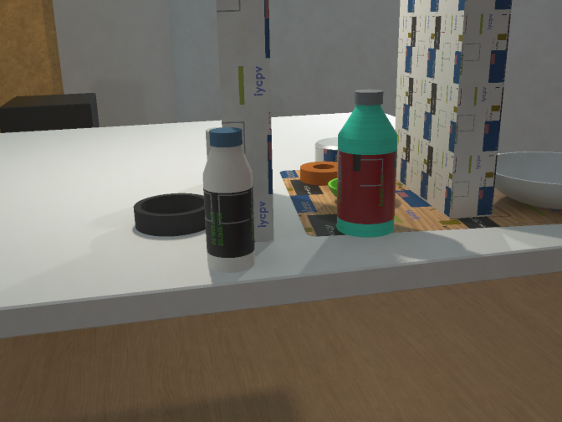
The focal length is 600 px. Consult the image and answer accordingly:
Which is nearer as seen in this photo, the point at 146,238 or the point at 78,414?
the point at 146,238

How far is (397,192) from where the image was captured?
0.816m

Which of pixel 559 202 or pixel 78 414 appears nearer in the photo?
pixel 559 202

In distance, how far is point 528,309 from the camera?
7.578 feet

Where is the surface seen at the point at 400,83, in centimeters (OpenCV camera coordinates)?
(16.4, -17.6, 83.8)

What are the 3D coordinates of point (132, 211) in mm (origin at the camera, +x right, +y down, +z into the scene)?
(-188, 1, 757)

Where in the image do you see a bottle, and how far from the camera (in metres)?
[228, 203], 0.547 metres

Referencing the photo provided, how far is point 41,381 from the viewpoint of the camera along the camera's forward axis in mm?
1878

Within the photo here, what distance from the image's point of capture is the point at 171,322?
2.238 meters

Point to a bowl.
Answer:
(561, 174)

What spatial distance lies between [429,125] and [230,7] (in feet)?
0.992

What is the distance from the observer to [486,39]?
25.61 inches

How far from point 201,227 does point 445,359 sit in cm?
151.5

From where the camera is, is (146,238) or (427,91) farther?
(427,91)

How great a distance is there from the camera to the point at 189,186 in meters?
0.868

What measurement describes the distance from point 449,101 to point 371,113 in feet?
0.375

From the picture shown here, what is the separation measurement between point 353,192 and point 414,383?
4.482 feet

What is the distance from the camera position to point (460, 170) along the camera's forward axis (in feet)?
2.267

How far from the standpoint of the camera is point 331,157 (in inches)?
37.35
